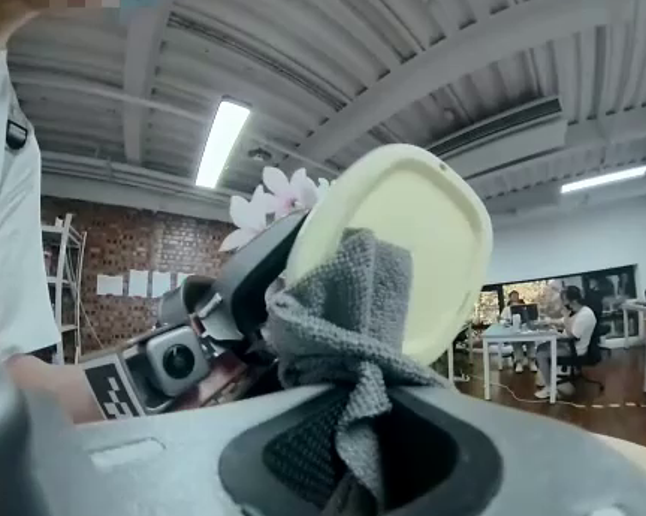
From where the picture was taken, the point at column 172, row 235 is about nine feet away.
Of the two, the point at column 323, row 151 and the point at column 293, row 99, the farther is the point at column 323, row 151.
The z-distance from the camera to the point at column 495, row 389 is six feet.
In this photo, of the point at column 265, row 81 and the point at column 536, row 272, the one closer to the camera is the point at column 265, row 81.
The photo places the point at column 174, row 260 at a depth of nine feet.
